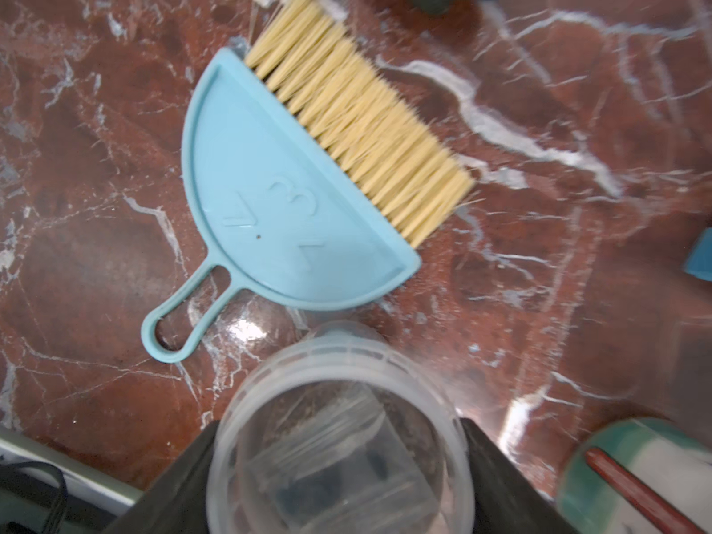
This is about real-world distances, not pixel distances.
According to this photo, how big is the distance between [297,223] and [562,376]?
5.74 inches

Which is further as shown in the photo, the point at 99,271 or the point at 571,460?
the point at 571,460

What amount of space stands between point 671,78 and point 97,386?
30.1cm

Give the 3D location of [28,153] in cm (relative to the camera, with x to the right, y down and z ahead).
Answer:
(-15.1, -4.9, 13.0)

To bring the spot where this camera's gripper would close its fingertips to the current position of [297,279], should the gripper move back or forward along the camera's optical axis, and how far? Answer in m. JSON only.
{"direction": "forward", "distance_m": 0.041}

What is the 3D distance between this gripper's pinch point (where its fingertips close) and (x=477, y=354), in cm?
8.4

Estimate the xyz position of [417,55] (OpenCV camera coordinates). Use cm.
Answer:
(2.7, -8.8, 13.4)

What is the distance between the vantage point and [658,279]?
15.0 cm

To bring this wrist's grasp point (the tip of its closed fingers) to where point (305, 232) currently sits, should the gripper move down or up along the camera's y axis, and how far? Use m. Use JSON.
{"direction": "up", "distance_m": 0.065}

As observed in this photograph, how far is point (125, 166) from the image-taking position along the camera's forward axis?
13.2cm

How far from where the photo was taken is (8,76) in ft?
0.41

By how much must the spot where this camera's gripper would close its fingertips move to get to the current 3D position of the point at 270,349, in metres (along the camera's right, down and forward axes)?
(-0.037, -0.012, 0.048)

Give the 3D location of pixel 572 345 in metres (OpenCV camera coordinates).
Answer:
(0.104, 0.035, 0.151)

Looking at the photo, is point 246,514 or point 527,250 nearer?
point 246,514

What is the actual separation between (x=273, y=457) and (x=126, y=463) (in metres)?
0.13

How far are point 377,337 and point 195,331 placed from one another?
0.09m

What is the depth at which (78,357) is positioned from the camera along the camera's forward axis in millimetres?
140

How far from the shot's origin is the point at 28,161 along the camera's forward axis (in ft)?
0.43

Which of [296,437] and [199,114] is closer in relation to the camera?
[296,437]

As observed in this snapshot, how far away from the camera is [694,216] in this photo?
0.15m

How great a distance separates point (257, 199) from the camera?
0.430 feet

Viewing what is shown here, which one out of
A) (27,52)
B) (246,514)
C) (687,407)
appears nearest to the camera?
(246,514)

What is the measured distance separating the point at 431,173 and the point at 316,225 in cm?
5.5

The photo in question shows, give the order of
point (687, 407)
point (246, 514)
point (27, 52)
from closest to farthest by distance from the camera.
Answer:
point (246, 514) → point (27, 52) → point (687, 407)

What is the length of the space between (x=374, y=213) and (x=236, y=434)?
9.3 centimetres

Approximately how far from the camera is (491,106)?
13.8 centimetres

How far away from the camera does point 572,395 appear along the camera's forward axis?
154 millimetres
